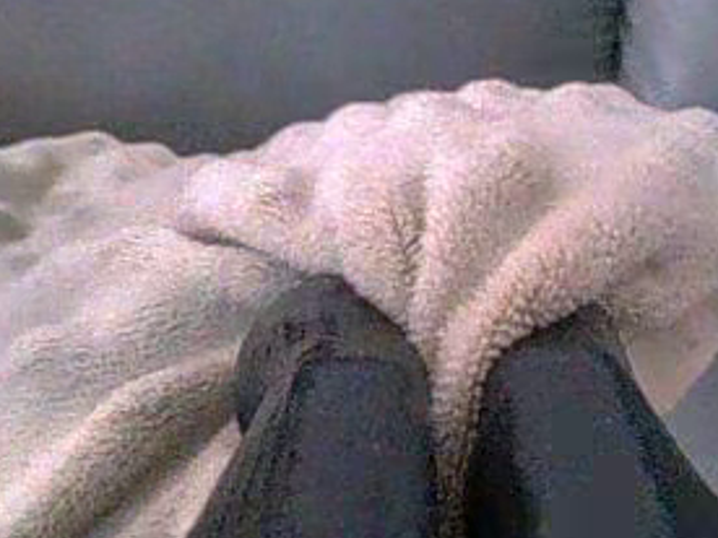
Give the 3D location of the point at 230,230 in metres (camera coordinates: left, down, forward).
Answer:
(0.014, -0.004, 0.114)

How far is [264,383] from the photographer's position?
84 mm

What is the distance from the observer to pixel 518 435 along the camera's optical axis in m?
0.071

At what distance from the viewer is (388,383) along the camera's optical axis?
73 millimetres

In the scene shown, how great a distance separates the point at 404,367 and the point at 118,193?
116 mm

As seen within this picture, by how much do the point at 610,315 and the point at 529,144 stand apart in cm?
1.8

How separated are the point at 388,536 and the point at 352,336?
0.021m

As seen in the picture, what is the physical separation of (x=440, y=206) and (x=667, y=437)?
2.8cm

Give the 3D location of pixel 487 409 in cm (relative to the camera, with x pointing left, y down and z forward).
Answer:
(-0.9, 1.0, 7.6)

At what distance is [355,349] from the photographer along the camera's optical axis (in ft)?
0.252

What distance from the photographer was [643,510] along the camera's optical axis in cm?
6.5

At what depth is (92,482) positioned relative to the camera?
0.328ft

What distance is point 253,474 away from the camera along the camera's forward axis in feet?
0.226

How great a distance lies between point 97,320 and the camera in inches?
4.57

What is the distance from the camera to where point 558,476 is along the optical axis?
0.067 metres

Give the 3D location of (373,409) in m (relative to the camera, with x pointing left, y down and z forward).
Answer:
(-0.001, 0.009, 0.071)

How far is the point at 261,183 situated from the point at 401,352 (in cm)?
3.9

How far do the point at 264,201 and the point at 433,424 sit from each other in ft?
0.140
